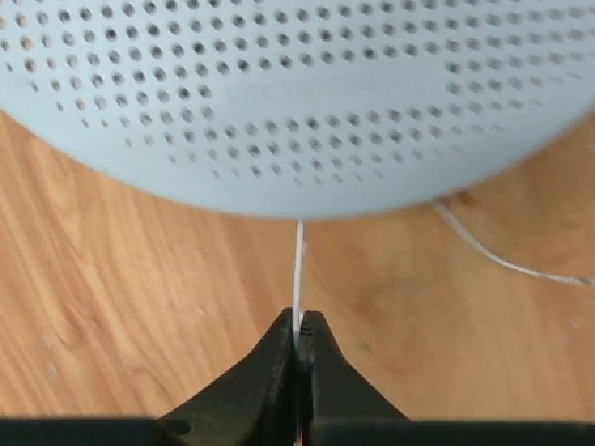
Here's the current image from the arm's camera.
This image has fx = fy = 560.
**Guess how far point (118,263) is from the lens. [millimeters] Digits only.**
202

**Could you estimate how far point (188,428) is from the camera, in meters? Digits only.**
0.071

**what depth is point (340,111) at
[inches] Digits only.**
5.0

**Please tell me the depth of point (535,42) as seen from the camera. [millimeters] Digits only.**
124

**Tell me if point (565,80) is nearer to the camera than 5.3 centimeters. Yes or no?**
no

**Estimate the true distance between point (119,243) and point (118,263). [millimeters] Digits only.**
7

